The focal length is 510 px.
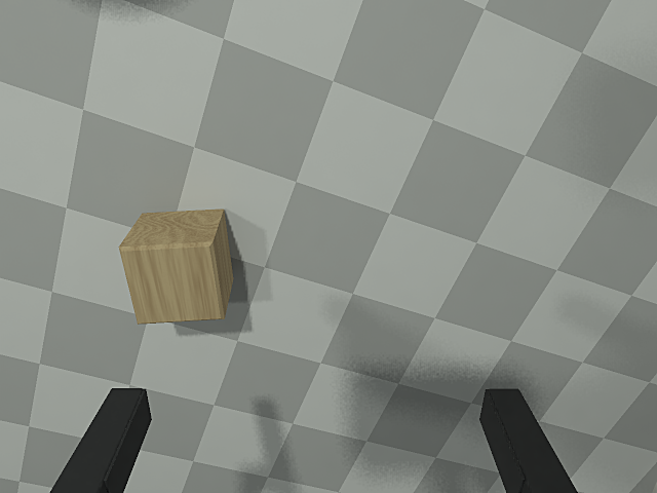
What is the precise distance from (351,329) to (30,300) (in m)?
0.152

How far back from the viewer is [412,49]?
7.82 inches

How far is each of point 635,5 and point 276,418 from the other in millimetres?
250

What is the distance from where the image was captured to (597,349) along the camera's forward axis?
271 mm

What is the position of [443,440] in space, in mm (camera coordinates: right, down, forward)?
(66, 111, 294)

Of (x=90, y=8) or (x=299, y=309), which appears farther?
(x=299, y=309)

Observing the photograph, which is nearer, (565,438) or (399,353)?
(399,353)

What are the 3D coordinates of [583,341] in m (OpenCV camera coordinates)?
(0.133, 0.049, 0.268)

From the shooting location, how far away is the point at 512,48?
0.658 feet

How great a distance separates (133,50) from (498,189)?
15.9 cm

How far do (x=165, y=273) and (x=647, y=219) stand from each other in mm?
215

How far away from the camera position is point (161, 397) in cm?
26.9

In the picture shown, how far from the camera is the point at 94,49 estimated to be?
193mm

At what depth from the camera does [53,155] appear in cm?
20.9

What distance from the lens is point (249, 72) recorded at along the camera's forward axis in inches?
7.84

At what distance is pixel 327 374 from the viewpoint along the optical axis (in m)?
0.268

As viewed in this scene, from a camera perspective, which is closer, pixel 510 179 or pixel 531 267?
pixel 510 179

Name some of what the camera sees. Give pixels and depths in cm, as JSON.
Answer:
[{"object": "block", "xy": [178, 266], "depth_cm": 19.6}]
